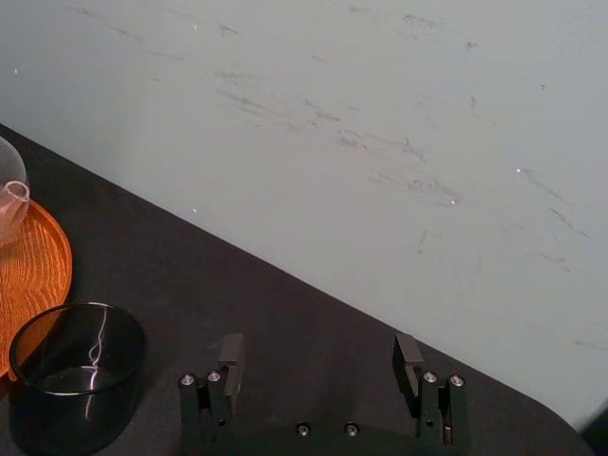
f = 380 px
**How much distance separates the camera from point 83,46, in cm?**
43.8

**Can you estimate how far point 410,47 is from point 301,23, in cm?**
10.8

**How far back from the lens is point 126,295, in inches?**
12.8

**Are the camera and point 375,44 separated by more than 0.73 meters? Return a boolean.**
false

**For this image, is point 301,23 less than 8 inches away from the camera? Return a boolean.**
false

